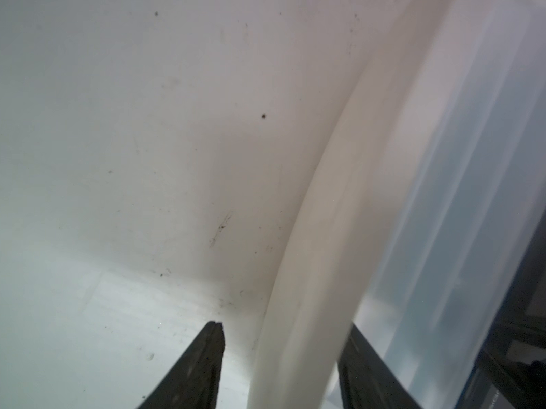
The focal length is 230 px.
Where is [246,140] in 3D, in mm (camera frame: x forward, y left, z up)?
(108, 12, 28)

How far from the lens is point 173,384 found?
0.210 ft

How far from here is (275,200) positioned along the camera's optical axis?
11.7cm

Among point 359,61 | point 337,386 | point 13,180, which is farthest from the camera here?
point 337,386

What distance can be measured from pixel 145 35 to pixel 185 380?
116 millimetres

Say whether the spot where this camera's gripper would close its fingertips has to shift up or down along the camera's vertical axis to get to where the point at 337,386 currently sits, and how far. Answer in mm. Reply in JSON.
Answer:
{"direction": "down", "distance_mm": 55}

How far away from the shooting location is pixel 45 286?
10.1 cm

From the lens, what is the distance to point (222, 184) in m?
0.11

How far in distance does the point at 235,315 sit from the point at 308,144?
93 mm

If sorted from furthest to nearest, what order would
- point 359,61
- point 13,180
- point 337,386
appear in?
point 337,386 → point 359,61 → point 13,180

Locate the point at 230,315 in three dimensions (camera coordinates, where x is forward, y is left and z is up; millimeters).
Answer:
(124, 22, -55)

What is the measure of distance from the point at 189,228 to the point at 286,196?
5.0 cm

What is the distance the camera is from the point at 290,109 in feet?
0.36

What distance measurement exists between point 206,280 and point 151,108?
7.8 centimetres

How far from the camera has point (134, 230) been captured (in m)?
0.11

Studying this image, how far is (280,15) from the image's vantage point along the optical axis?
10.2 cm

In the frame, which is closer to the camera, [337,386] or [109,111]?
[109,111]

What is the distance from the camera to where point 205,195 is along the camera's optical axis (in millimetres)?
110

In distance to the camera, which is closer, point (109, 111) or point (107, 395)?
point (109, 111)

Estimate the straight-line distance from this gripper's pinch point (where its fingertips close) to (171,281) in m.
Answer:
0.06

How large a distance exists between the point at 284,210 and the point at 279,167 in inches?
0.82

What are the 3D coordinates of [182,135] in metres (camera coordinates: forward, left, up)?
(0.102, 0.039, 0.029)

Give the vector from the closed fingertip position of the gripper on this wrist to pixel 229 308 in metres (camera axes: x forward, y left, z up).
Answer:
(0.027, 0.027, -0.002)

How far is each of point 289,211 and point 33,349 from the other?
4.95 inches

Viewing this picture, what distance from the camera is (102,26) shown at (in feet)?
0.29

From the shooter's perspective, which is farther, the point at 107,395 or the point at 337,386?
the point at 337,386

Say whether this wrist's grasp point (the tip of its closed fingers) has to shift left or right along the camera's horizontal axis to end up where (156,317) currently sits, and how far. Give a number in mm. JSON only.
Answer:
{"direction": "left", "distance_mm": 61}
